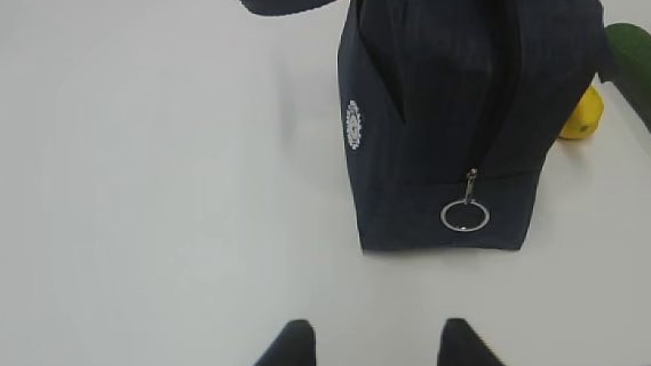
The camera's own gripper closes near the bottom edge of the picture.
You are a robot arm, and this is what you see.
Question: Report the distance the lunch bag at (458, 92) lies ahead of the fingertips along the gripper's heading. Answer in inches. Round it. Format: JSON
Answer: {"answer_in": 8}

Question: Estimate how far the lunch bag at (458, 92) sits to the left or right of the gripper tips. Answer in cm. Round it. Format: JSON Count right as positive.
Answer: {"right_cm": 5}

